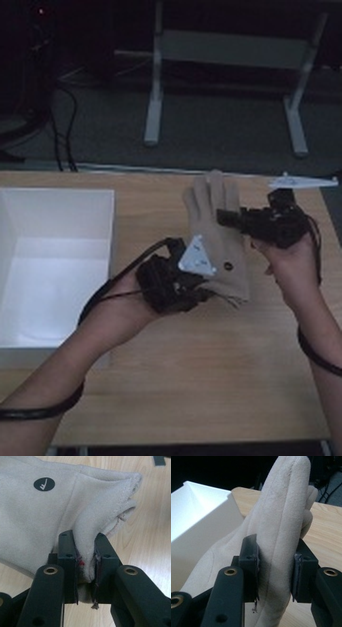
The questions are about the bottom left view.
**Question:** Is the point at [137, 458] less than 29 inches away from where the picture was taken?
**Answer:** Yes

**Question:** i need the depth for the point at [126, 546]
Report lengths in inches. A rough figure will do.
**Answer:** About 11 inches

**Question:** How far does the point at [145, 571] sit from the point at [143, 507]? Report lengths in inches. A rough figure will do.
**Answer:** About 5 inches

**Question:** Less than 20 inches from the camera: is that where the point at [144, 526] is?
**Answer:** Yes

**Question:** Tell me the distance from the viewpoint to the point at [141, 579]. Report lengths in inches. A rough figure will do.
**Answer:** About 3 inches

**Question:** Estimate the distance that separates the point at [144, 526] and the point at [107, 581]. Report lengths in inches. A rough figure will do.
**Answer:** About 10 inches

